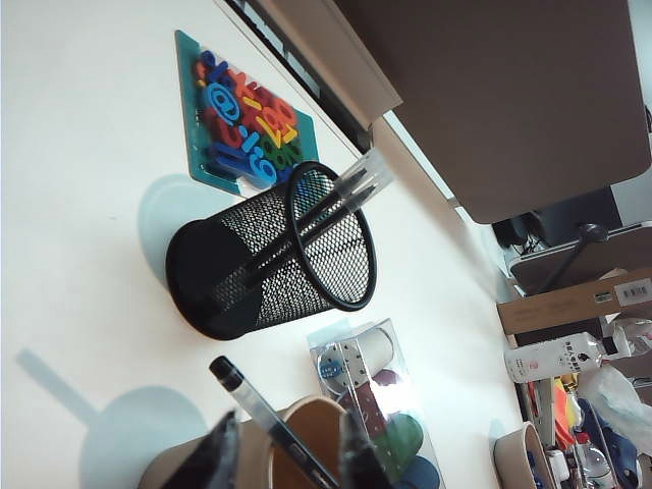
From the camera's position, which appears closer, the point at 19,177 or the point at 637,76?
the point at 19,177

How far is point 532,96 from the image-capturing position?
2.238ft

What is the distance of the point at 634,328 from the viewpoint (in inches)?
52.39

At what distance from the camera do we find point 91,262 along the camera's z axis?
0.238m

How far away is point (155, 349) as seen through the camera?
0.253 m

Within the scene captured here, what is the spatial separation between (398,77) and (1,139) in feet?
1.764

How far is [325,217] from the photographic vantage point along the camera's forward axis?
28.4 cm

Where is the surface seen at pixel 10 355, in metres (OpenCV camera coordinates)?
(-0.136, 0.046, 0.194)

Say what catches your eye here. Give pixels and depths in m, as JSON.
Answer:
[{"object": "container", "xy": [269, 260], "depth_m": 0.243}, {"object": "pen", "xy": [254, 402], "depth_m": 0.165}]

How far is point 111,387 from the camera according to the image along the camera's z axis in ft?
0.743

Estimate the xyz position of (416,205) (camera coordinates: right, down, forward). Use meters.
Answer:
(0.130, -0.065, 0.735)

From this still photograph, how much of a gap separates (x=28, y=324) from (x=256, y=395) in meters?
0.115

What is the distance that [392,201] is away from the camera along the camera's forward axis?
647mm

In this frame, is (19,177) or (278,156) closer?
(19,177)

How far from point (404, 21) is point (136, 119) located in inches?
16.29

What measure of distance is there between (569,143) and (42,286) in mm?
782

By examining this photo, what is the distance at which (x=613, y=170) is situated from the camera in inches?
32.39

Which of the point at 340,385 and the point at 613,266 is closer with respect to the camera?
the point at 340,385
